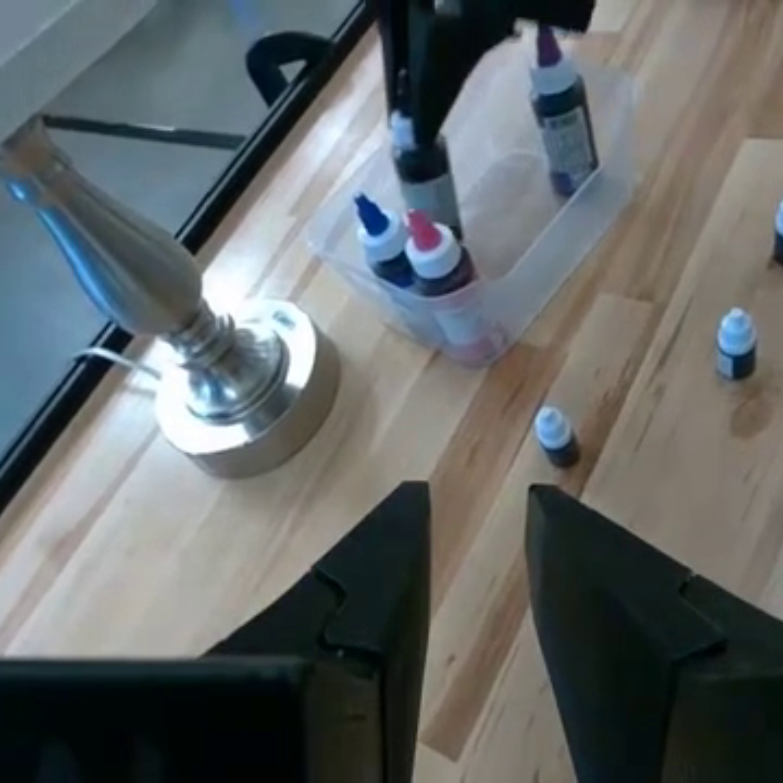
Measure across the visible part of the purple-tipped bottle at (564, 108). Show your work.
Actual span ≈ 3.2 cm
Edges: (536, 114), (587, 105)
Span in pixels = √((587 − 536)² + (114 − 105)²) = 52 px
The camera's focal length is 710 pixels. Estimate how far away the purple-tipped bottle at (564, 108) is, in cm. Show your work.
Depth = focal length × actual span ÷ span in pixels = 710 × 3.2 ÷ 52 = 43.7 cm
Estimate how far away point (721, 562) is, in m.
0.345
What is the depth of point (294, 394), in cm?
45.3
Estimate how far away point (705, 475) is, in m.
0.369
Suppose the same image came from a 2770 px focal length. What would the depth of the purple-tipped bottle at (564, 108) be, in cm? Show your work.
Depth = focal length × actual span ÷ span in pixels = 2770 × 3.2 ÷ 52 = 170.5 cm
